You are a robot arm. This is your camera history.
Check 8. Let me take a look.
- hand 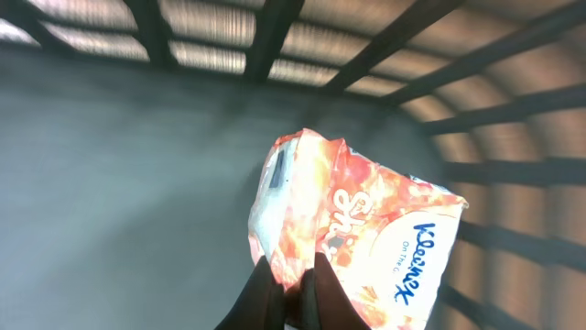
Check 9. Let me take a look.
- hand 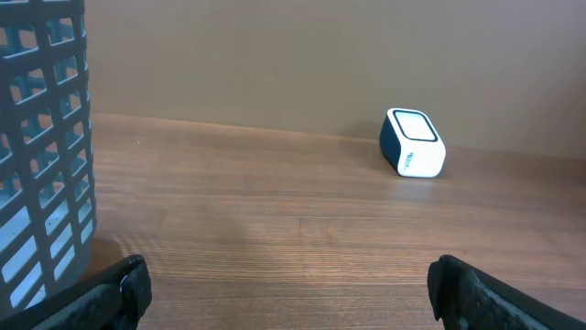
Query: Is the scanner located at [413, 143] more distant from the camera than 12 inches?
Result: yes
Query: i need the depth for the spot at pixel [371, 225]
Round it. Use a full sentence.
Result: The depth of the spot at pixel [371, 225] is 16 inches.
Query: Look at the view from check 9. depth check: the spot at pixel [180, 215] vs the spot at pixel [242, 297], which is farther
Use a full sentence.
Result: Given the spot at pixel [180, 215] and the spot at pixel [242, 297], the farther one from the lens is the spot at pixel [180, 215].
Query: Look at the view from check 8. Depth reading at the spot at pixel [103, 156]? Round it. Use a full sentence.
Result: The spot at pixel [103, 156] is at a depth of 5 inches.
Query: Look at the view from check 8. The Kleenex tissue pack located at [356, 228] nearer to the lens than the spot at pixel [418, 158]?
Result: yes
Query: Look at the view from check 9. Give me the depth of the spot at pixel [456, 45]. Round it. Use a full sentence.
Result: From the lens, the spot at pixel [456, 45] is about 23 inches away.
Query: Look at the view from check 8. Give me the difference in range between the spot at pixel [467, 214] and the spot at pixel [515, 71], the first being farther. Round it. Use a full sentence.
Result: The spot at pixel [467, 214] is more remote from the camera than the spot at pixel [515, 71] by 2 inches.
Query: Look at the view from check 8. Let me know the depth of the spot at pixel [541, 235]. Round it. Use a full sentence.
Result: As far as I can tell, the spot at pixel [541, 235] is 4 inches from the camera.
